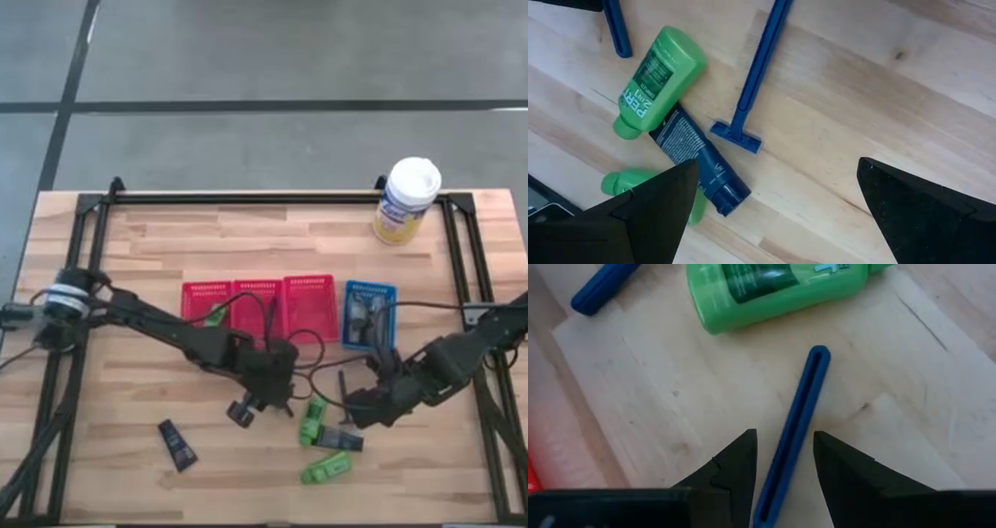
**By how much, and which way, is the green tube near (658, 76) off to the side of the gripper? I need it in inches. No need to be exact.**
left by 3

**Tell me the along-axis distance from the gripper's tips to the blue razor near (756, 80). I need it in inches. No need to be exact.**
3

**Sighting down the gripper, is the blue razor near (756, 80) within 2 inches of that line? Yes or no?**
Yes.

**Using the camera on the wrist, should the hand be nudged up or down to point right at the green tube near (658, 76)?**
up

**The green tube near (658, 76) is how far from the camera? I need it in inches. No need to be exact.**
6

